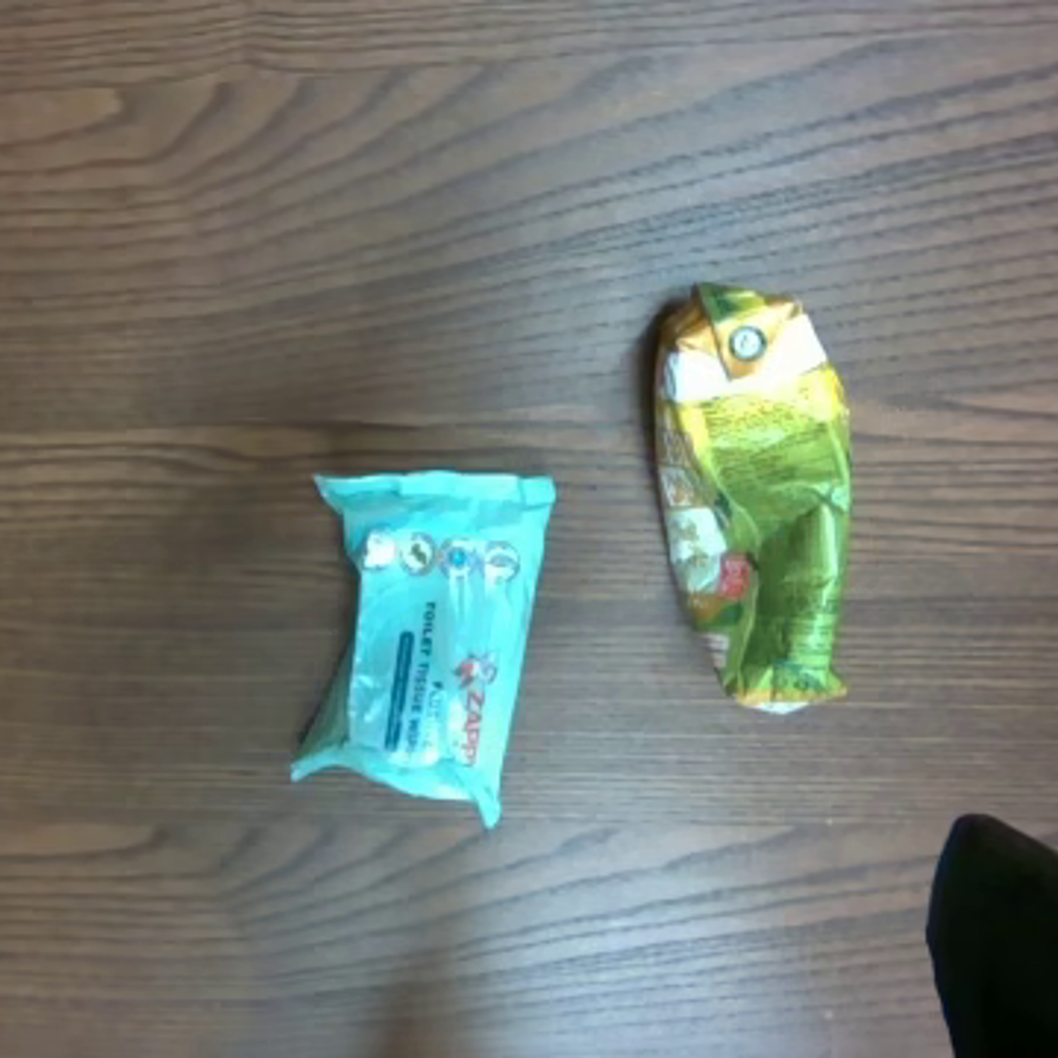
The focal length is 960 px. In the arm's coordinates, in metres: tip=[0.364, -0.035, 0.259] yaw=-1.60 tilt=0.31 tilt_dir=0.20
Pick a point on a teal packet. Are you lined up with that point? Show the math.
Teal packet: pixel (445, 530)
Where the gripper would land: (458, 520)
Gap right in the picture ≈ -0.005 m
Gap up in the picture ≈ -0.003 m
Picture right, in the arm's axes = (cos(yaw), sin(yaw)) = (cos(-1.60), sin(-1.60)) = (-0.029, -1.000)
Picture up, in the arm's axes = (-sin(yaw), cos(yaw)) = (1.000, -0.029)
Move = gap right × picture right + gap up × picture up = -0.005 × (-0.029, -1.000) + (-0.003) × (1.000, -0.029) = (-0.003, 0.005) m
Target = tip + move = (0.364, -0.035) + (-0.003, 0.005) = (0.361, -0.030) m
Length of the move = √((-0.003)² + 0.005²) = 0.006 m
Lined up (within 0.02 m)? 0.006 < 0.02, so yes
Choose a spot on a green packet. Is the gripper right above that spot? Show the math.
Green packet: pixel (750, 398)
Where the gripper would land: (458, 520)
Gap right in the picture ≈ 0.090 m
Gap up in the picture ≈ 0.046 m
Picture right, in the arm's axes = (cos(yaw), sin(yaw)) = (cos(-1.60), sin(-1.60)) = (-0.029, -1.000)
Picture up, in the arm's axes = (-sin(yaw), cos(yaw)) = (1.000, -0.029)
Move = gap right × picture right + gap up × picture up = 0.090 × (-0.029, -1.000) + 0.046 × (1.000, -0.029) = (0.043, -0.091) m
Target = tip + move = (0.364, -0.035) + (0.043, -0.091) = (0.407, -0.126) m
Length of the move = √(0.043² + (-0.091)²) = 0.101 m
Lined up (within 0.02 m)? 0.101 ≥ 0.02, so no
